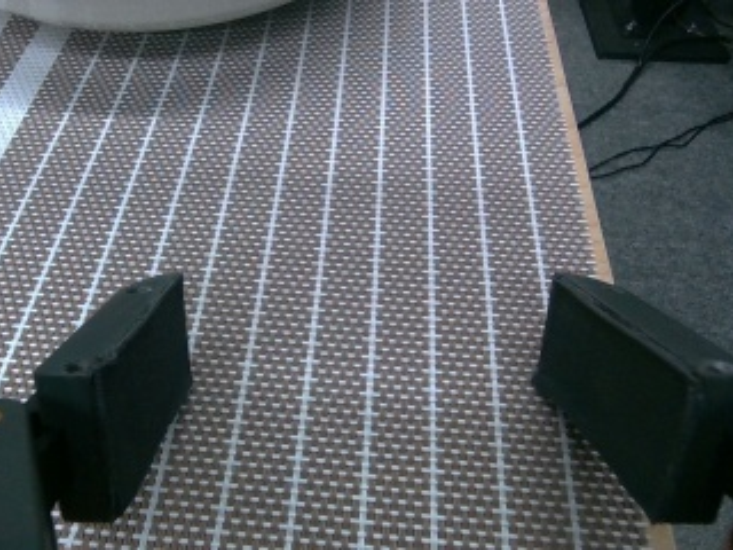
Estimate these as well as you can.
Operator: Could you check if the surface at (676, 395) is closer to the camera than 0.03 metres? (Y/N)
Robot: N
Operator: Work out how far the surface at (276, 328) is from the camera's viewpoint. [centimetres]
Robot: 10.9 centimetres
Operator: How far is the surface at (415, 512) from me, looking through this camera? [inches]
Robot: 3.7 inches
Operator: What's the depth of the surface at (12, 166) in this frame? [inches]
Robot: 4.9 inches
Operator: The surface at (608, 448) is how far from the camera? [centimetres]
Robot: 7.7 centimetres
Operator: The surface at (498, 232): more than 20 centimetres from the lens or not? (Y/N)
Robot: N
